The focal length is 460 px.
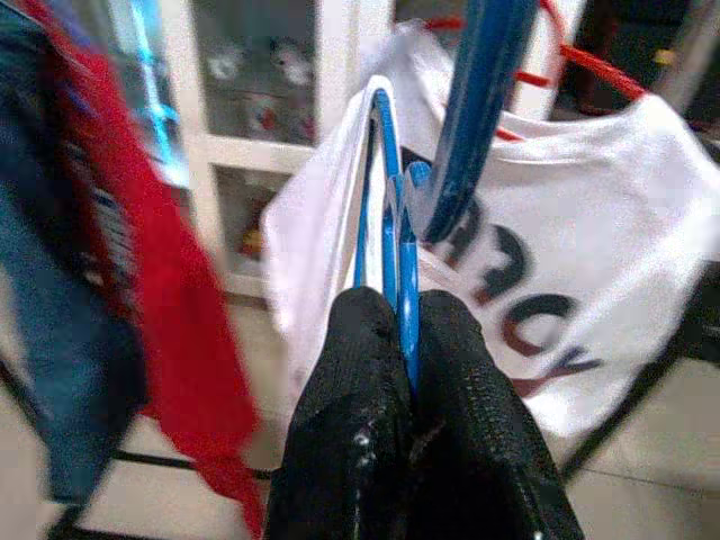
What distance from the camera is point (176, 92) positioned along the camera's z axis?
91.2cm

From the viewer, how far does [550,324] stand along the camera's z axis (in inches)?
14.44

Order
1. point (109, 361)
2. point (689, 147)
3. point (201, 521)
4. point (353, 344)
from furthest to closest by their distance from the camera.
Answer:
point (201, 521) > point (109, 361) > point (689, 147) > point (353, 344)

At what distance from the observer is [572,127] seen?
30.1 centimetres

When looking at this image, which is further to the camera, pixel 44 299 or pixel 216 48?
pixel 216 48

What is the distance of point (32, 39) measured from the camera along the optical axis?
0.987ft

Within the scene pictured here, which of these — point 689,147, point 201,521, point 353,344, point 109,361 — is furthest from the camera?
point 201,521

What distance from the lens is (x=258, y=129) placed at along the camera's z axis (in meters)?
0.972

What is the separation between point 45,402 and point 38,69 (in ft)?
0.756

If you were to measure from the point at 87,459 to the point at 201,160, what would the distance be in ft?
2.494

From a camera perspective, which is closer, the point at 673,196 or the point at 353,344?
the point at 353,344

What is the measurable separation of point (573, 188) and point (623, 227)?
42 mm

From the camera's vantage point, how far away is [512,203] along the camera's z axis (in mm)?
351

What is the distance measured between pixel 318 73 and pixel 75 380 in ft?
2.171

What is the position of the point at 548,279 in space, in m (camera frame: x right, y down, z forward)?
(0.149, 0.009, 0.354)

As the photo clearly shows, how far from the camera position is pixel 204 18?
843 mm

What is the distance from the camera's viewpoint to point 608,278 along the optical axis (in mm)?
317

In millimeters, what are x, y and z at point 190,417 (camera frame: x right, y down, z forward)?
(-128, 115, 345)

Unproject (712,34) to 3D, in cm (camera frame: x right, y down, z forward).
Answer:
(23.0, -15.2, 29.3)

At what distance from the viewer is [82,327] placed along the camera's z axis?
1.107 ft

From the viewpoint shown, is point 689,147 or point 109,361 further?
point 109,361

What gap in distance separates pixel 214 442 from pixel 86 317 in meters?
0.138
